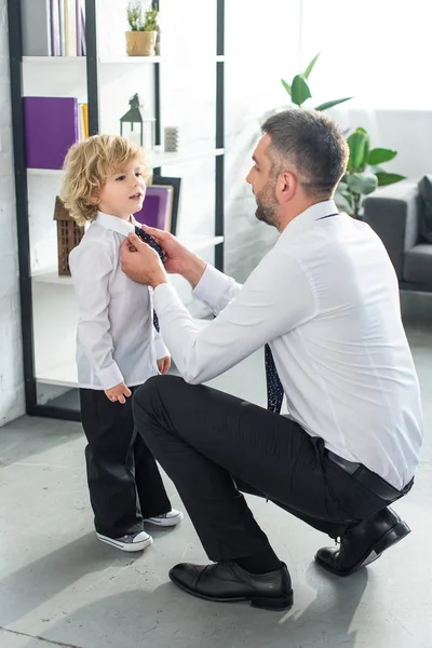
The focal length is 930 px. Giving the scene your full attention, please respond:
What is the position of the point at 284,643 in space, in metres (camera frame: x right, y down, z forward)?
(0.14, 0.65, 1.89)

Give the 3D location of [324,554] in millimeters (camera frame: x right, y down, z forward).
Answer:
(255, 543, 2199)

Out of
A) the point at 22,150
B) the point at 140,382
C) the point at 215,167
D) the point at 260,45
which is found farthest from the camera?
the point at 260,45

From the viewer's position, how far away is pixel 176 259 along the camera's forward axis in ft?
7.68

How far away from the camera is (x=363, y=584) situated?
212cm

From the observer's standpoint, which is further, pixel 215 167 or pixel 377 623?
pixel 215 167

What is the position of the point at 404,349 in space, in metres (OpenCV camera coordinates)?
(0.40, 0.05, 1.98)

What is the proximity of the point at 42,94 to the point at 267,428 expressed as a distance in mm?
1594

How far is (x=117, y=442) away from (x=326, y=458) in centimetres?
59

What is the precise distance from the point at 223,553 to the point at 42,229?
149 cm

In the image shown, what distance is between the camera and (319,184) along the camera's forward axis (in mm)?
1957

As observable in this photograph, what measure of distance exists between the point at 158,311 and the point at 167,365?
0.44 metres

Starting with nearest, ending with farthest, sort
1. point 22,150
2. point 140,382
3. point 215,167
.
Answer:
point 140,382, point 22,150, point 215,167

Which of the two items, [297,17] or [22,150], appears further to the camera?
[297,17]

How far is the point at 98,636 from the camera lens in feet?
6.23

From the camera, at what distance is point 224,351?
1919mm

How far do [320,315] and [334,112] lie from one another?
3668 millimetres

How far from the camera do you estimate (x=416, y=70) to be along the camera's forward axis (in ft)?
16.9

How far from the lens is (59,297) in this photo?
3262 mm

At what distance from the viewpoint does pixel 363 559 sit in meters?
2.13

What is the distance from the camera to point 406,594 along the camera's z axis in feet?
6.81

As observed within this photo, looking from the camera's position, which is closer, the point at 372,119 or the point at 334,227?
the point at 334,227

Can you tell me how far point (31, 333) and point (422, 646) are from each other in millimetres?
1689
